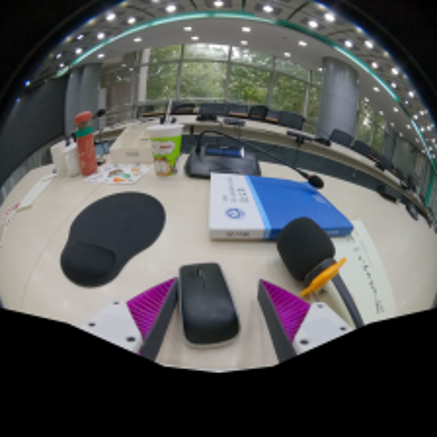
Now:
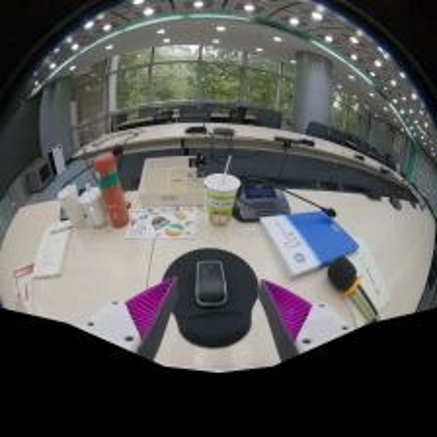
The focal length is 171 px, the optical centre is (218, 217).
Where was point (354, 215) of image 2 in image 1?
[357, 203]
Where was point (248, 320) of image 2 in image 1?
[118, 267]
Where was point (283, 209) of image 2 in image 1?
[250, 170]
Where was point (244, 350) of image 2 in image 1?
[93, 300]
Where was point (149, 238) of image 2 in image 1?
[98, 182]
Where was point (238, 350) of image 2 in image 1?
[89, 296]
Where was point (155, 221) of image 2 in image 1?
[112, 172]
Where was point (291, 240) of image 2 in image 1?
[235, 195]
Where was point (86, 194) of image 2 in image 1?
[69, 146]
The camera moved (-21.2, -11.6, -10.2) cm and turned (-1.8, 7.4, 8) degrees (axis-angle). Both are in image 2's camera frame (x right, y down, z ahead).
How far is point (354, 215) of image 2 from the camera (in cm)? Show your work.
Same point in image 1: (357, 203)
Lens distortion: too large to triangulate
Depth by eye ≈ 59.8 cm
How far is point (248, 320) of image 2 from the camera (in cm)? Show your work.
Same point in image 1: (118, 267)
Lens distortion: too large to triangulate
Depth by eye ≈ 28.4 cm
